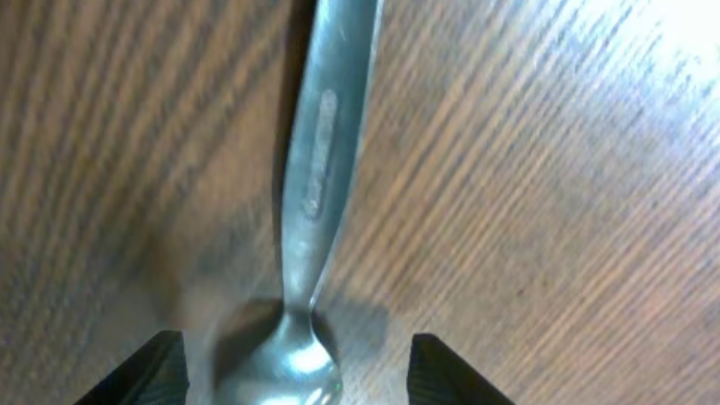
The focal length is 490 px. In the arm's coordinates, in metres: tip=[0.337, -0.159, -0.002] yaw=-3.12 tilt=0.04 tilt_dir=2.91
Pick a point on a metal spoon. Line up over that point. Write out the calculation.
Metal spoon: pixel (277, 395)
Spot straight below the gripper: (289, 337)
Error right in the picture ≈ -0.003 m
Error up in the picture ≈ -0.015 m
Picture right, in the arm's axes = (cos(yaw), sin(yaw)) = (cos(-3.12), sin(-3.12)) = (-1.000, -0.022)
Picture up, in the arm's axes = (-sin(yaw), cos(yaw)) = (0.022, -1.000)
Move = error right · picture right + error up · picture up = -0.003 · (-1.000, -0.022) + (-0.015) · (0.022, -1.000) = (0.003, 0.015) m
Goal = tip + move = (0.337, -0.159) + (0.003, 0.015) = (0.340, -0.144) m
Length of the move = √(0.003² + 0.015²) = 0.015 m
Already lined up (within 0.02 m)? 0.015 < 0.02, so yes
